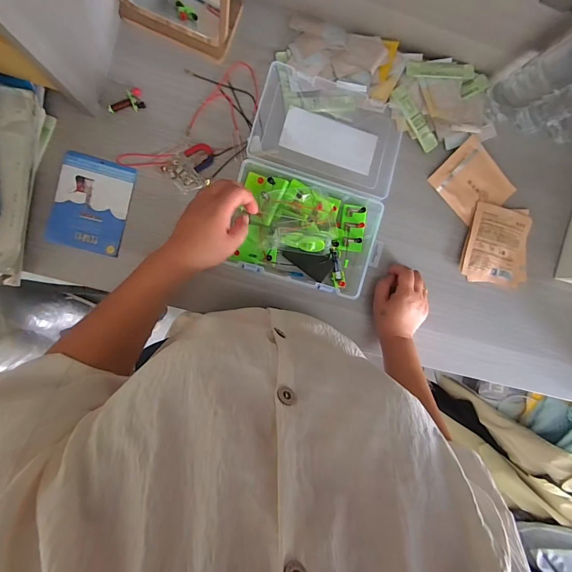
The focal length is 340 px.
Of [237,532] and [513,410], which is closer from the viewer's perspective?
[237,532]

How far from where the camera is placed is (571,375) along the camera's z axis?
64.7 centimetres

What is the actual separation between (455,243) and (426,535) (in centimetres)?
49.4

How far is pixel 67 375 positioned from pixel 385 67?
59.7cm

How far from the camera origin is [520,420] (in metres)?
0.889

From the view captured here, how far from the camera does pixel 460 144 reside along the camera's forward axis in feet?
1.883

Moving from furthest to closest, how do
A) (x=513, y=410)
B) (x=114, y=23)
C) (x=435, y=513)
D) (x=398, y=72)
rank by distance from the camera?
(x=513, y=410) → (x=398, y=72) → (x=114, y=23) → (x=435, y=513)

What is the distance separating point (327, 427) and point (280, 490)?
0.064 meters

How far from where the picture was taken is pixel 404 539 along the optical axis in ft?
0.660

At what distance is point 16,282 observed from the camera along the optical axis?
0.520m

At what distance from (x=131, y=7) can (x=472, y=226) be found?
0.626 m

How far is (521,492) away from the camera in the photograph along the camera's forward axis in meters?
0.819

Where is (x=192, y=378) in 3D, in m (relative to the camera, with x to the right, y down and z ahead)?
(-0.069, 0.068, 0.253)

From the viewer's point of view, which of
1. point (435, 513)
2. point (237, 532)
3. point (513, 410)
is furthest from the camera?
point (513, 410)

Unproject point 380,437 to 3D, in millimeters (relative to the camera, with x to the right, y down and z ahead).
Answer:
(69, 111, 252)

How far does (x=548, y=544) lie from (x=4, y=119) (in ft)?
4.417

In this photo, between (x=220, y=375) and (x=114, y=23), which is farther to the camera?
(x=114, y=23)

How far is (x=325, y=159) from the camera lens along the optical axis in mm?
547

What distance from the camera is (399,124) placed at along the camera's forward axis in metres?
0.560

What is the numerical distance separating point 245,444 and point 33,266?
0.493 m

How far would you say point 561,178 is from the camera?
65.2 cm

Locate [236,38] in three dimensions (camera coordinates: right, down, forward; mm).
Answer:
(-78, -388, 540)

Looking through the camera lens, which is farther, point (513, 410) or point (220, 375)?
point (513, 410)
